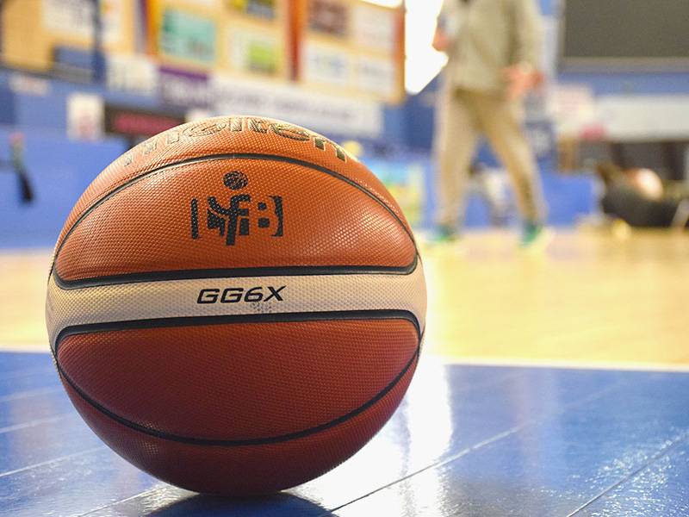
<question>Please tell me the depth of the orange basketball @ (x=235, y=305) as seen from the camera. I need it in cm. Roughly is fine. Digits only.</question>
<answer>89</answer>
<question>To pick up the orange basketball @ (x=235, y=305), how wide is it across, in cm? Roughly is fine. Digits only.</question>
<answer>23</answer>
